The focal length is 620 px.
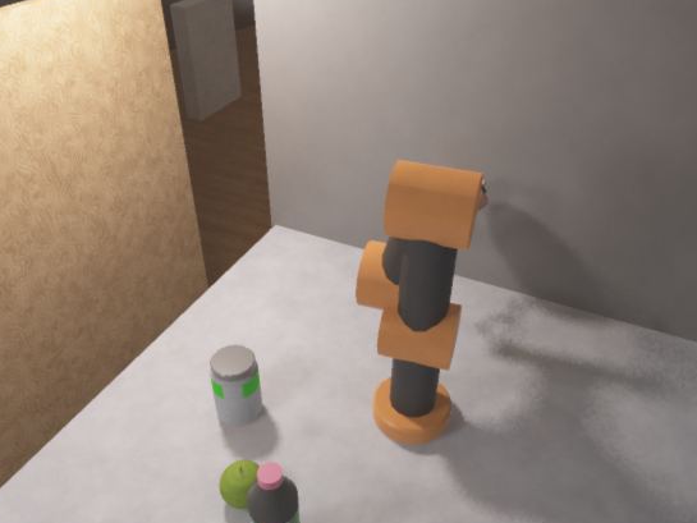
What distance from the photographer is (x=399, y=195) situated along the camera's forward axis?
736mm

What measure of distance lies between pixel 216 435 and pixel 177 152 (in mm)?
744

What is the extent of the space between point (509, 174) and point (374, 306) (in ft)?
1.403

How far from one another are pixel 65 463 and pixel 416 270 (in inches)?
23.79

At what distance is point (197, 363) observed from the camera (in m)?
1.100

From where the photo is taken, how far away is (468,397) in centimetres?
104.1

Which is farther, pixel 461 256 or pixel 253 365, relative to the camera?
pixel 461 256

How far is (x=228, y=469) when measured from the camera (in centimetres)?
86.0

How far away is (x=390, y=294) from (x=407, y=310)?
0.110 feet

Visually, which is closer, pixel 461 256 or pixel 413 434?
pixel 413 434

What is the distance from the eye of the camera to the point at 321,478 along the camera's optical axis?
0.912 m

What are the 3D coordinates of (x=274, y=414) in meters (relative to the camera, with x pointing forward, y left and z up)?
(1.009, 0.121, -0.251)

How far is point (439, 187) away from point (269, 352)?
0.533 metres

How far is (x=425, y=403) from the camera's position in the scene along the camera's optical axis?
94.7 cm

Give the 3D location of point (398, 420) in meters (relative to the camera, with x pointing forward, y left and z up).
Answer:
(0.957, -0.078, -0.248)

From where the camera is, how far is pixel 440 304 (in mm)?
829

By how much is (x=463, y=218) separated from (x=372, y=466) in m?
0.430

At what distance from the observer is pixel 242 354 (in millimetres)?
958

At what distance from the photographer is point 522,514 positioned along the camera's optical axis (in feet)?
2.838

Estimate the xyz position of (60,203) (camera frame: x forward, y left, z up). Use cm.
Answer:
(118.9, 54.4, 10.9)
